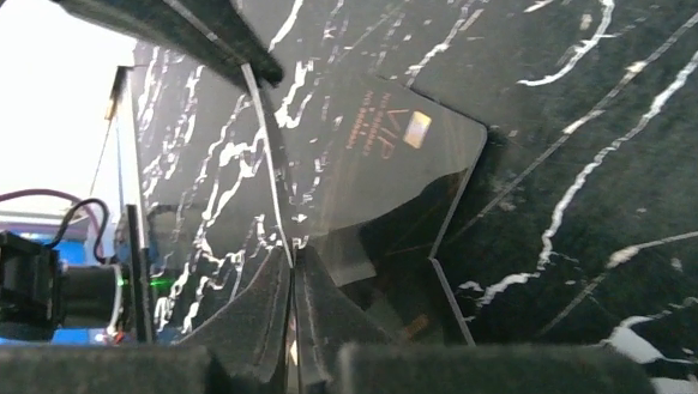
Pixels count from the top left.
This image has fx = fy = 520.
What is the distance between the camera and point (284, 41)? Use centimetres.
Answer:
about 27.6 centimetres
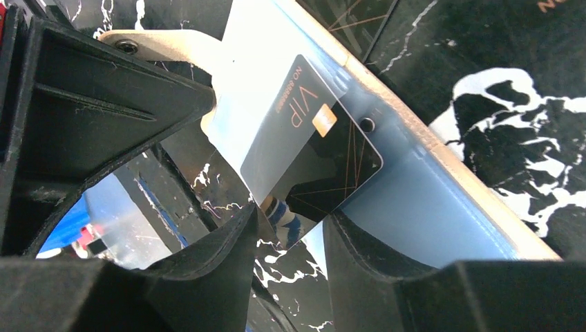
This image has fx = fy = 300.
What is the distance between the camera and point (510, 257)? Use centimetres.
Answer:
about 10.4 centimetres
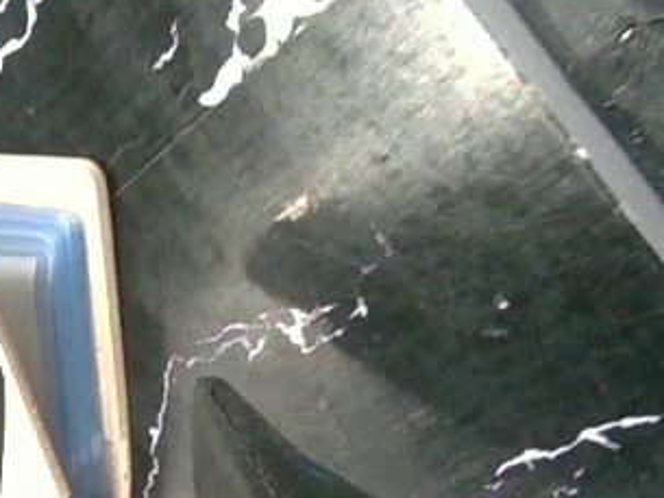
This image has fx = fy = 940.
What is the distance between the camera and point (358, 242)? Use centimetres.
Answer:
about 16.0 centimetres
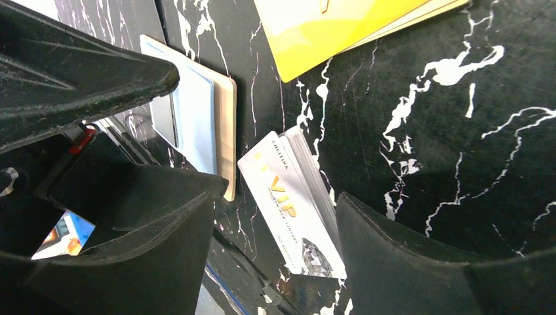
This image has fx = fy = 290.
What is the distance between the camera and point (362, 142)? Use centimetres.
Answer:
about 13.1 centimetres
